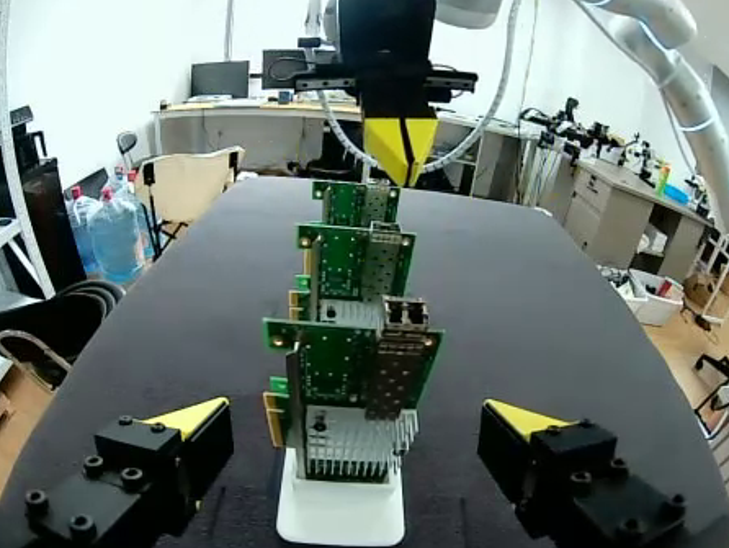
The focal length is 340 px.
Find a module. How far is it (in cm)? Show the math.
Location: (358, 341)
Edge pixels: (265, 328), (441, 335)
Span in the image = √((441 − 265)² + (335 − 328)²) = 176 px
Physical span ≈ 6.5 cm
Depth = focal length × physical span / span in the image = 340 × 6.5 / 176 = 12.6 cm
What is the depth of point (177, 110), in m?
2.167
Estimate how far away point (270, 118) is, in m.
2.719
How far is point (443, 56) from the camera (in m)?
2.408
